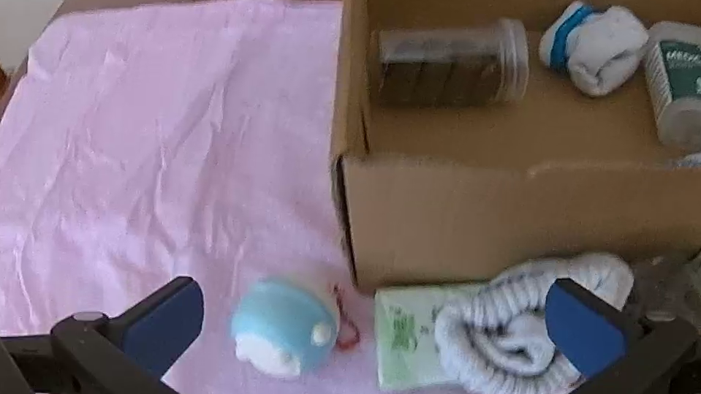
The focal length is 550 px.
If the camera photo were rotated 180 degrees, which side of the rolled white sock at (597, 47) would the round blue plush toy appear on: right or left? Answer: right
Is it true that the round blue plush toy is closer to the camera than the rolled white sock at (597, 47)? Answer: yes
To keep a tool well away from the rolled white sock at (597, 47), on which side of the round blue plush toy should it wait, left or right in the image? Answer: left
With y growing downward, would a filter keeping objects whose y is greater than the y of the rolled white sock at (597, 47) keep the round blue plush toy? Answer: yes
